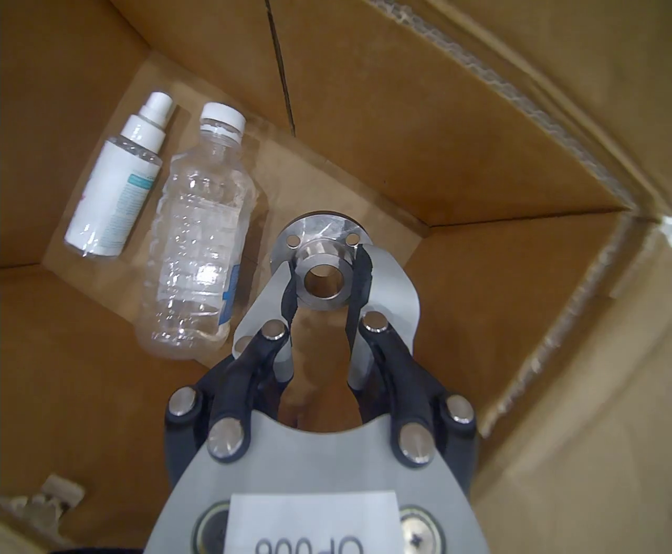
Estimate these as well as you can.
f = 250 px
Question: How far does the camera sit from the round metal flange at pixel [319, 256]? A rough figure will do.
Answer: Approximately 13 centimetres

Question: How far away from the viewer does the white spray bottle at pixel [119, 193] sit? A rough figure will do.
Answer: Approximately 18 centimetres

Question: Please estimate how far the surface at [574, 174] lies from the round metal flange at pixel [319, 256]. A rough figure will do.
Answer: Approximately 10 centimetres

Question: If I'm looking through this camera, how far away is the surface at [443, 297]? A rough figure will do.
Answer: Approximately 15 centimetres

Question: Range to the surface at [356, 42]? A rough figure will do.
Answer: Approximately 8 centimetres

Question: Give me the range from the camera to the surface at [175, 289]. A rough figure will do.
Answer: Approximately 17 centimetres

